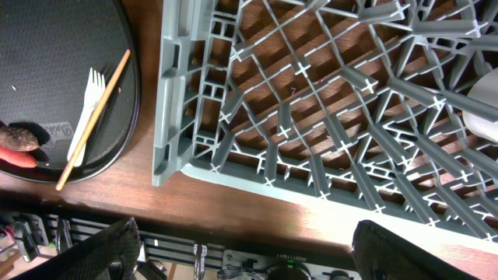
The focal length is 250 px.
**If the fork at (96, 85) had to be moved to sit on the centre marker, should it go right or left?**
right

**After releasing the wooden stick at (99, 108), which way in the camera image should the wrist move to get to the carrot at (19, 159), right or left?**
left

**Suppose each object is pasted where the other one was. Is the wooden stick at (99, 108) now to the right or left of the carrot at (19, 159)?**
left

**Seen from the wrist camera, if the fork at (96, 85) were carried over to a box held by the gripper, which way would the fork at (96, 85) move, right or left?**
right

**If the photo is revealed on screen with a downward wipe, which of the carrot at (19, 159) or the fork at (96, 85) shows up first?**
the fork

